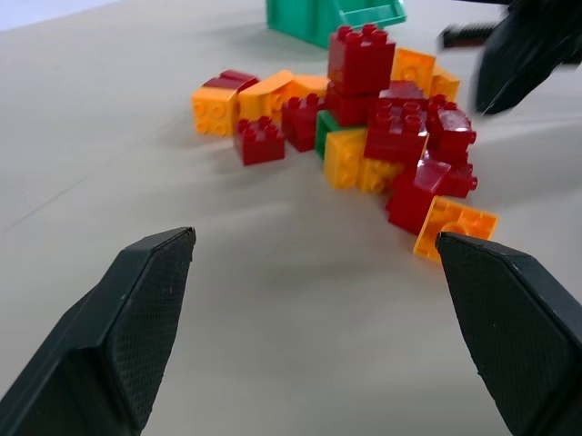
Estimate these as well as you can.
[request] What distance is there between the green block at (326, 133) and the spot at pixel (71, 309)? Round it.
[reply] 22 cm
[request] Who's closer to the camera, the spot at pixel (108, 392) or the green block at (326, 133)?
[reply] The spot at pixel (108, 392)
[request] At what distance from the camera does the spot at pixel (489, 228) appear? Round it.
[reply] 18 cm
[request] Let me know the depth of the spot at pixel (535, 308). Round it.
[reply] 6 cm
